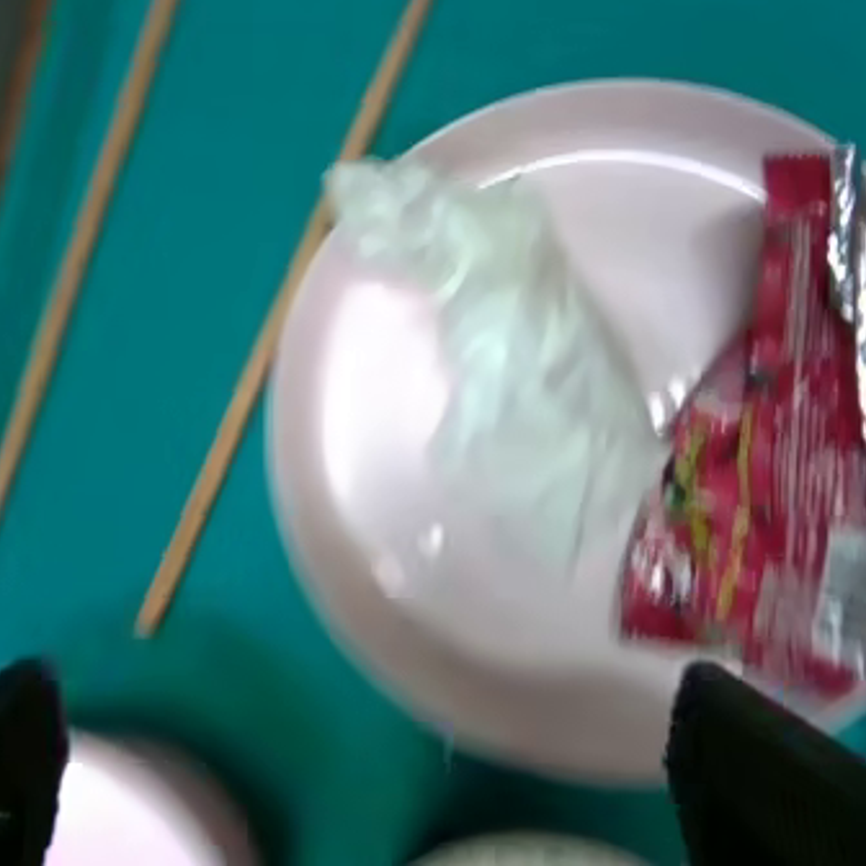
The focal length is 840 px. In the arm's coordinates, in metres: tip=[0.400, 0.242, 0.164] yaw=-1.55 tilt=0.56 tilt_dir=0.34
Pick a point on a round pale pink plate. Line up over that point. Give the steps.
Round pale pink plate: at (478, 635)
Where the gripper would land: (465, 568)
Gap right in the picture ≈ 0.004 m
Gap up in the picture ≈ -0.018 m
Picture right, in the arm's axes = (cos(yaw), sin(yaw)) = (cos(-1.55), sin(-1.55)) = (0.021, -1.000)
Picture up, in the arm's axes = (-sin(yaw), cos(yaw)) = (1.000, 0.021)
Move = gap right · picture right + gap up · picture up = 0.004 · (0.021, -1.000) + (-0.018) · (1.000, 0.021) = (-0.018, -0.004) m
New position = tip + move = (0.400, 0.242) + (-0.018, -0.004) = (0.382, 0.238) m
Length of the move = √((-0.018)² + (-0.004)²) = 0.018 m
Already lined up (within 0.02 m)? 0.018 < 0.02, so yes
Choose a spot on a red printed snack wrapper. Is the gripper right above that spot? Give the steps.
Red printed snack wrapper: at (764, 558)
Where the gripper would land: (465, 568)
Gap right in the picture ≈ 0.079 m
Gap up in the picture ≈ 0.006 m
Picture right, in the arm's axes = (cos(yaw), sin(yaw)) = (cos(-1.55), sin(-1.55)) = (0.021, -1.000)
Picture up, in the arm's axes = (-sin(yaw), cos(yaw)) = (1.000, 0.021)
Move = gap right · picture right + gap up · picture up = 0.079 · (0.021, -1.000) + 0.006 · (1.000, 0.021) = (0.008, -0.079) m
New position = tip + move = (0.400, 0.242) + (0.008, -0.079) = (0.408, 0.163) m
Length of the move = √(0.008² + (-0.079)²) = 0.079 m
Lined up (within 0.02 m)? 0.079 ≥ 0.02, so no
